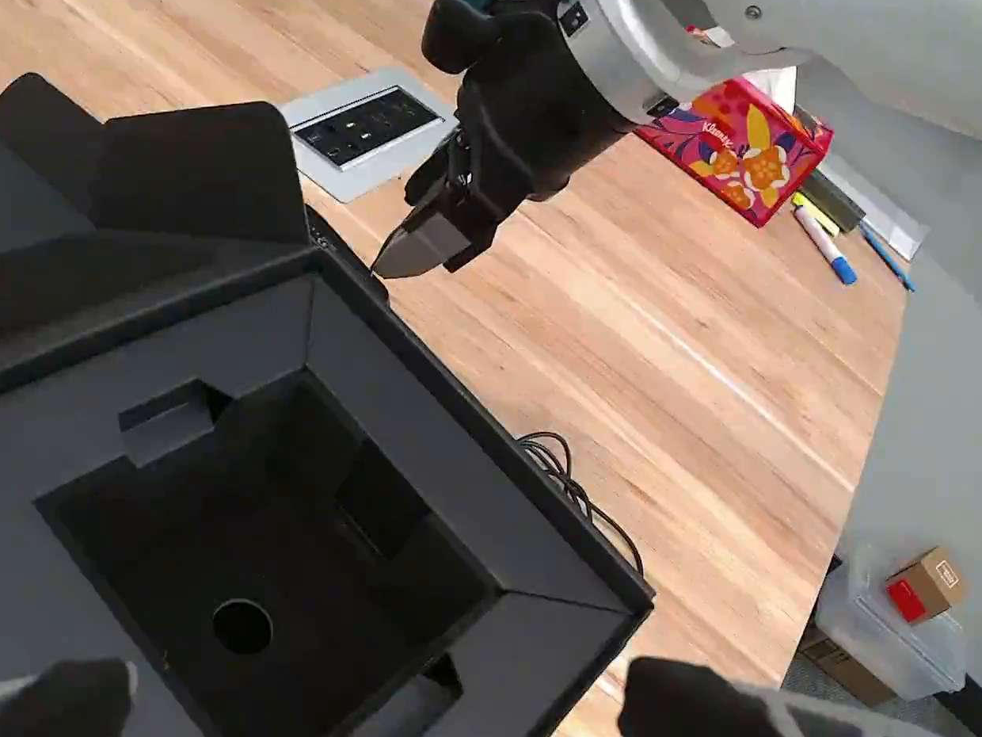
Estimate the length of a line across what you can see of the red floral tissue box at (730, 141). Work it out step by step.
Physical span ≈ 12.0 cm
Opposite edges: (701, 180), (767, 95)
Span in pixels = sqrt((767 - 701)^2 + (180 - 95)^2) = 108 px
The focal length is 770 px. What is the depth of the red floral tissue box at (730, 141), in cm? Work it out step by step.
Distance from the camera = focal length * physical span / span in pixels = 770 * 12.0 / 108 = 85.6 cm
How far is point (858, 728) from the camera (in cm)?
7.6
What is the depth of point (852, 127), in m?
1.168
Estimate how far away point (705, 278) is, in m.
0.787
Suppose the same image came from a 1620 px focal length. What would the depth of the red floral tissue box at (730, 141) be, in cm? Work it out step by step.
Distance from the camera = focal length * physical span / span in pixels = 1620 * 12.0 / 108 = 180.0 cm
